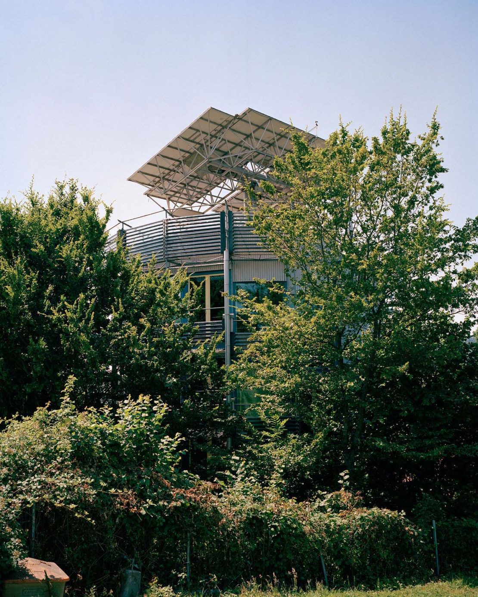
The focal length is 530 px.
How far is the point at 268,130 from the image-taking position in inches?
860

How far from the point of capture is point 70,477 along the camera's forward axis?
27.7 ft

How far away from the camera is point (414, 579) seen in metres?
11.2

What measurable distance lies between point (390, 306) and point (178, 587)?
870cm

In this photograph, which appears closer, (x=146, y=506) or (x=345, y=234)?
(x=146, y=506)

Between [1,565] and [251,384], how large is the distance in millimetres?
9108

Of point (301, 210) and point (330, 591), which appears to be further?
point (301, 210)

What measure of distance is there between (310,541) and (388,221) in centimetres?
821

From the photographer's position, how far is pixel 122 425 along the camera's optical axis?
9.48 m

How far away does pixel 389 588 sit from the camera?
404 inches

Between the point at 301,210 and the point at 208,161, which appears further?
the point at 208,161

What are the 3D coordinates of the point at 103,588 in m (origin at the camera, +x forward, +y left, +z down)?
(8.22, 2.12, 4.54)

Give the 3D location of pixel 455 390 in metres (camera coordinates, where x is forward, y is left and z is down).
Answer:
(14.11, -5.80, 2.48)

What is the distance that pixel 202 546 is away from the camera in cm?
928

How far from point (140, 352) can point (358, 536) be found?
23.6 feet

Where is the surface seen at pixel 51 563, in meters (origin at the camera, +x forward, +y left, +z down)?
(7.39, 2.63, 3.72)

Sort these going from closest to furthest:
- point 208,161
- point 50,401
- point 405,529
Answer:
point 405,529
point 50,401
point 208,161

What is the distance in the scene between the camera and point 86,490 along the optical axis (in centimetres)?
831

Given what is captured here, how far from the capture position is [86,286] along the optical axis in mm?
15367

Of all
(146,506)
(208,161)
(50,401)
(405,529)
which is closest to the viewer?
(146,506)

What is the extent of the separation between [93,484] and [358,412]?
8098 mm

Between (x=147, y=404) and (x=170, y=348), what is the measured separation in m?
4.88

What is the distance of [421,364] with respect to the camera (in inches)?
549
